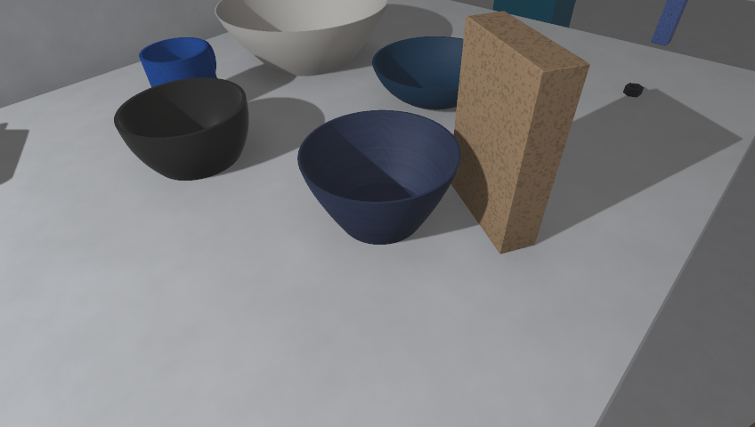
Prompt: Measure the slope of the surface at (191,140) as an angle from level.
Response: around 88 degrees

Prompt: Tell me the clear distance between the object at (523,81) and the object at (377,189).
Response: around 1.4 centimeters

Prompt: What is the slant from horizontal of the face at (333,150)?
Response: around 70 degrees

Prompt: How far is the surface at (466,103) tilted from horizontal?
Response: around 90 degrees

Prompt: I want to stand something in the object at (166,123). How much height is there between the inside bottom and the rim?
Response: around 5.9 centimeters

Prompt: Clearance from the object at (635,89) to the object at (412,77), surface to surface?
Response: around 17.2 centimeters

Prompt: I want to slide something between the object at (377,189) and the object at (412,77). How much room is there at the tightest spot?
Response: around 10.0 centimeters

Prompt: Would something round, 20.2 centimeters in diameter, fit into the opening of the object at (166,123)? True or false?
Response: false

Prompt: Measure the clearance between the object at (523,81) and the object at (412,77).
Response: around 9.8 centimeters

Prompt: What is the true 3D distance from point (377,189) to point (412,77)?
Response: around 25.0 centimeters

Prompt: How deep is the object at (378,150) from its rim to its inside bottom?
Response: around 6.7 centimeters

